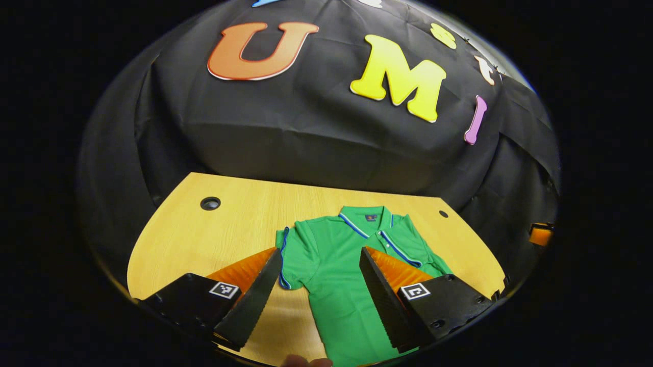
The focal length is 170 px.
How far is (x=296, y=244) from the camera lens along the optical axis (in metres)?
0.29

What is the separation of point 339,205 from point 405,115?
38.5 centimetres

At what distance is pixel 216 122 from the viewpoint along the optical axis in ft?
1.12

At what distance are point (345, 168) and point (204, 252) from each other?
0.45 m

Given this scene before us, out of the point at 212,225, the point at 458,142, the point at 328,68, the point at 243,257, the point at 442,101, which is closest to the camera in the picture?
the point at 243,257

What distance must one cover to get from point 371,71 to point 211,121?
47.9cm

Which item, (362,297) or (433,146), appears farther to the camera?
(433,146)

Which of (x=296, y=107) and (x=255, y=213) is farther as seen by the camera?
(x=296, y=107)

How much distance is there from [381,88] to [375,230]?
17.86 inches

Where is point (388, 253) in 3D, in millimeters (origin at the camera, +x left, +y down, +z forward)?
(-142, 168, 315)

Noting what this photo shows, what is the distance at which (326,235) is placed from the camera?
0.33 meters

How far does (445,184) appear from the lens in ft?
2.09

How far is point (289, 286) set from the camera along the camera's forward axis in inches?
7.88

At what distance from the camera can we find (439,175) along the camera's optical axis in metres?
0.59

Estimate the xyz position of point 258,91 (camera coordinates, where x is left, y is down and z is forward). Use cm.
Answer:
(17.2, -28.0, 33.0)

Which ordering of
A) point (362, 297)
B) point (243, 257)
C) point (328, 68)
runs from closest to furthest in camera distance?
point (362, 297) → point (243, 257) → point (328, 68)

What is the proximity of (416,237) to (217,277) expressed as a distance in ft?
1.47

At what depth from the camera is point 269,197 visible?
0.41 metres

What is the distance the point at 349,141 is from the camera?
1.485 ft

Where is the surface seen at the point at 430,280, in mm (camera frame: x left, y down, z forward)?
(-65, 65, 68)

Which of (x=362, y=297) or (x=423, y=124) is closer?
(x=362, y=297)

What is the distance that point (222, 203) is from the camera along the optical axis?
0.33 m

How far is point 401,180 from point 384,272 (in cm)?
54.5
